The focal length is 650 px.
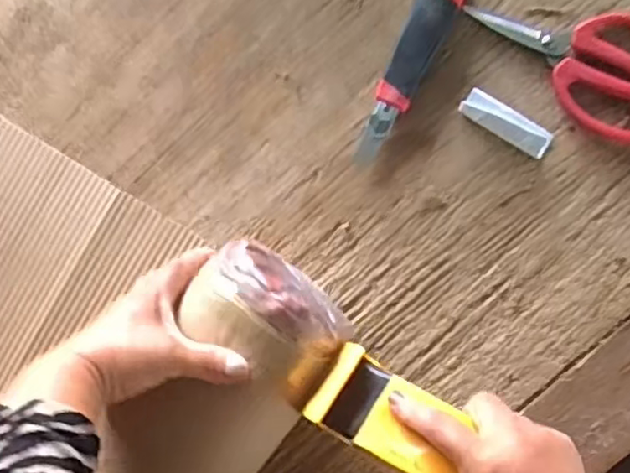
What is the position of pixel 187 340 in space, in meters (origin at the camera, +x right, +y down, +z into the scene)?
(-0.088, 0.072, 0.452)

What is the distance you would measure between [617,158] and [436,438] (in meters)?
0.285

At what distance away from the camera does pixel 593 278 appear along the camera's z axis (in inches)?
21.05

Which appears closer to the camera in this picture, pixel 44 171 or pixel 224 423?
pixel 224 423

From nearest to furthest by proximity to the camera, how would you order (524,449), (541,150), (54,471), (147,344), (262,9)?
(54,471) < (524,449) < (147,344) < (541,150) < (262,9)

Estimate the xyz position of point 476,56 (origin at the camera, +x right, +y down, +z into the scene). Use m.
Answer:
(0.135, -0.149, 0.551)

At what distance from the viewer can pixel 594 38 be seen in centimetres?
52.4

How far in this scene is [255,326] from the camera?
1.511 feet

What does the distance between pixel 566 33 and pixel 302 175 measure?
9.71 inches

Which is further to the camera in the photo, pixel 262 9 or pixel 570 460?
pixel 262 9

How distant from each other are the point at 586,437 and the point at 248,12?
46.8 cm

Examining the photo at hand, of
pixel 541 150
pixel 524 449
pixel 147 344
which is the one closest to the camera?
pixel 524 449

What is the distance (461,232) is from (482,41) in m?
0.159

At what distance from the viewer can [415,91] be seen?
0.552 metres

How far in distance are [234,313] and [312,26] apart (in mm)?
270

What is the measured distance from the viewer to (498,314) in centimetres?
54.5

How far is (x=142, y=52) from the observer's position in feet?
2.004

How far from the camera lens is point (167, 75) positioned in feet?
1.989

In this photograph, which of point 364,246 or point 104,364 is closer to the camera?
point 104,364

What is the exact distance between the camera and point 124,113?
0.611 metres

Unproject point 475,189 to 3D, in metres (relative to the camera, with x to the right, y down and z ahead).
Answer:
(0.137, -0.039, 0.551)

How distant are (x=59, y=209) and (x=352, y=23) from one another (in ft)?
1.016

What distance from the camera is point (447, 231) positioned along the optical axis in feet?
1.828
